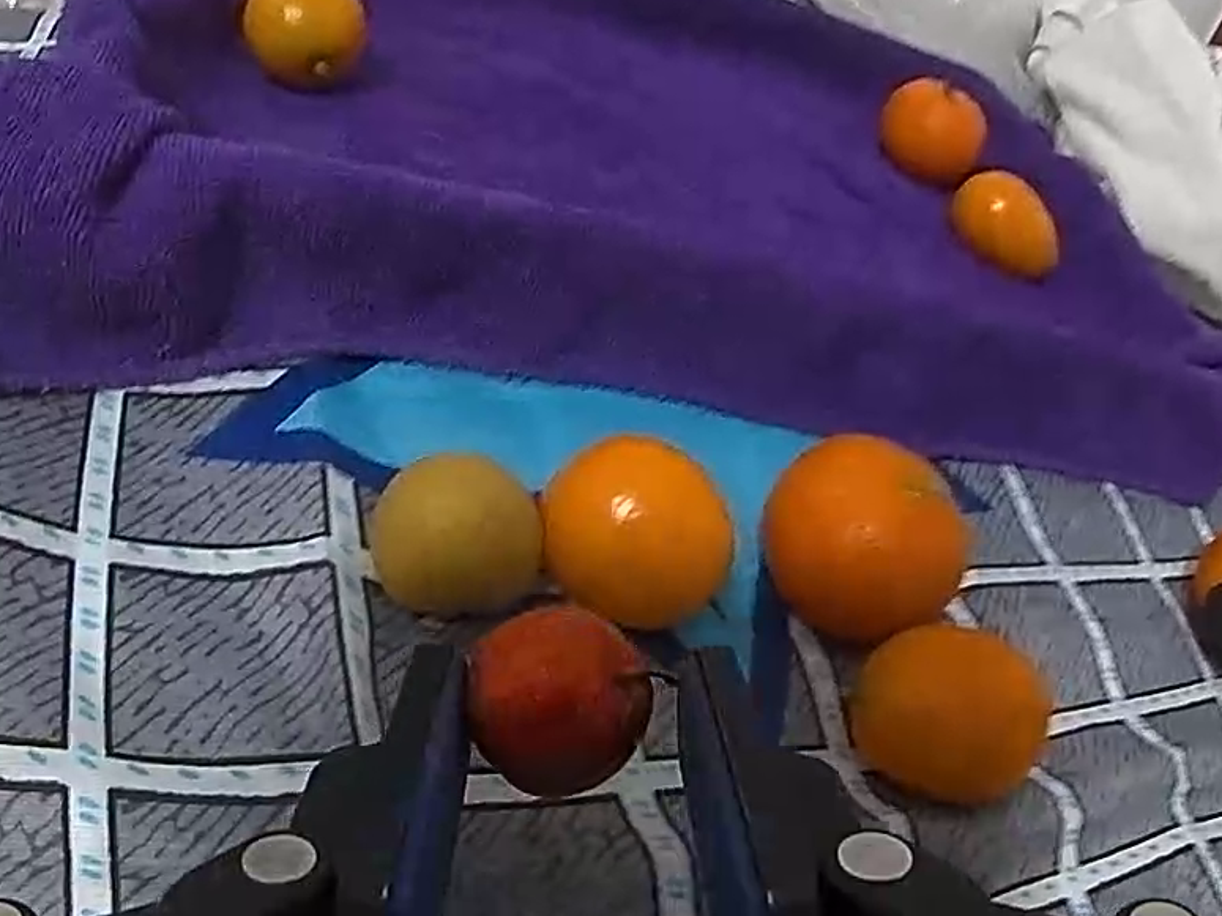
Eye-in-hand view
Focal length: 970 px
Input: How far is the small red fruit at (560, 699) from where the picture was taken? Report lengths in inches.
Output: 4.3 in
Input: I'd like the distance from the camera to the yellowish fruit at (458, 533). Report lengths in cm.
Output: 14.3 cm
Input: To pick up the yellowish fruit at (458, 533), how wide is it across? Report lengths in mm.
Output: 26 mm
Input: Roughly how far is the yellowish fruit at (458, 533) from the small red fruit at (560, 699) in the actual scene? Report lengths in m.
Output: 0.041 m
